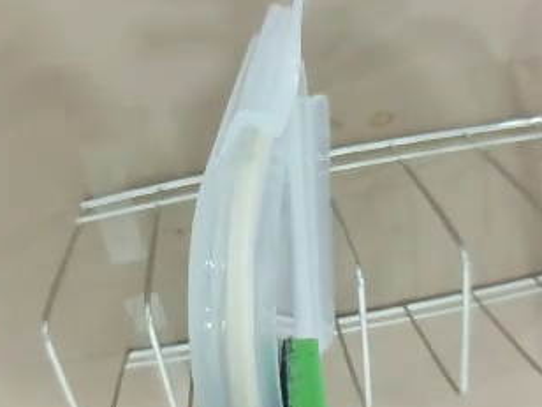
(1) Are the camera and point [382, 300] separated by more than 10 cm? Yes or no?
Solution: Yes
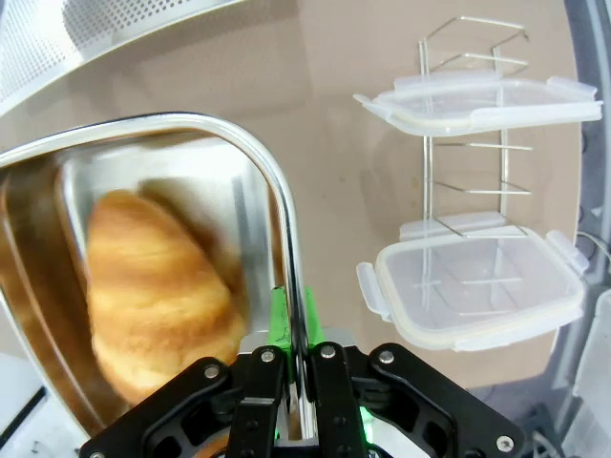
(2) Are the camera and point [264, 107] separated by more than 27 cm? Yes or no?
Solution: Yes
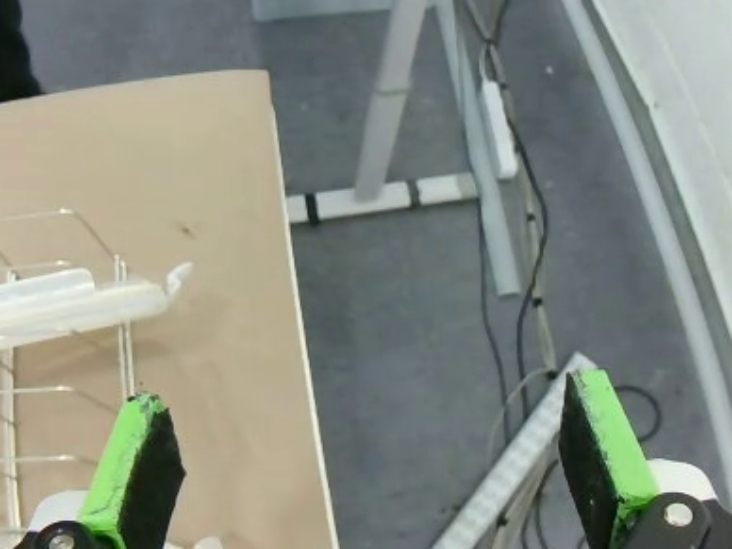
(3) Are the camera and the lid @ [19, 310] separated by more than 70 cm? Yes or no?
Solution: No
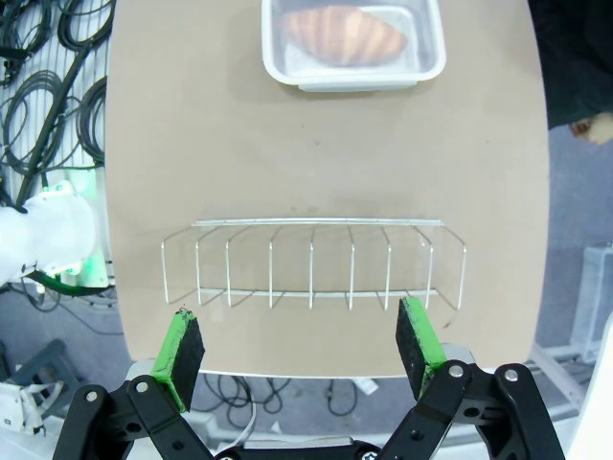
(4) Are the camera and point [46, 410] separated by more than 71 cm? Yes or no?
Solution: Yes
